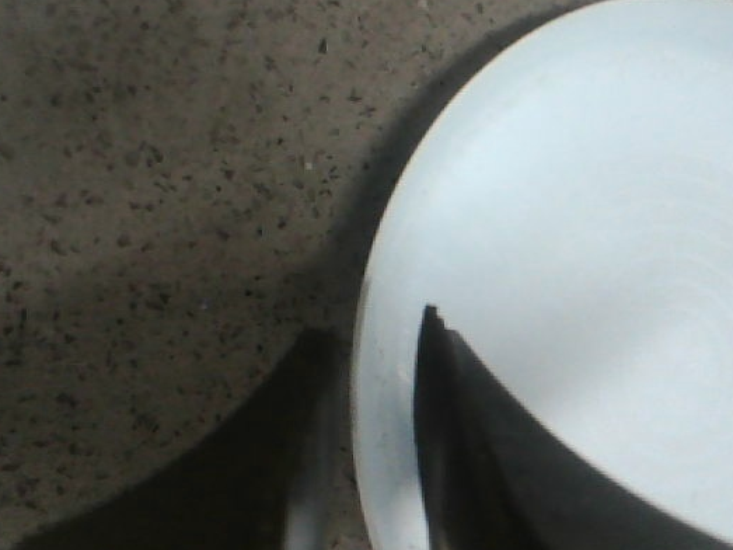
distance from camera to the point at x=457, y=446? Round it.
about 10 centimetres
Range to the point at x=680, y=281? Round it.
about 18 centimetres
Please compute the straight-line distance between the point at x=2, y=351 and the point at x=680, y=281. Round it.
about 16 centimetres
